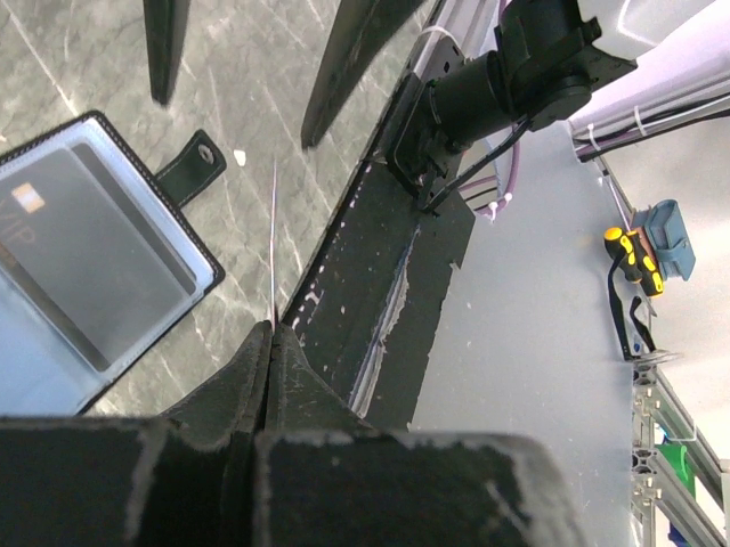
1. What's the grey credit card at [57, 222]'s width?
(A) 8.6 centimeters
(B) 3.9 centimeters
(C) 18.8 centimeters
(A)
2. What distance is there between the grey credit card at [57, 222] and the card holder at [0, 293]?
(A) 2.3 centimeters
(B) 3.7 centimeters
(B)
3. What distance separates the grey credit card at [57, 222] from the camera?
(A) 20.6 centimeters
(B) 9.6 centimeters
(A)
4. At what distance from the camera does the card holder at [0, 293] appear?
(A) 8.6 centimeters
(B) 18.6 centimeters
(B)
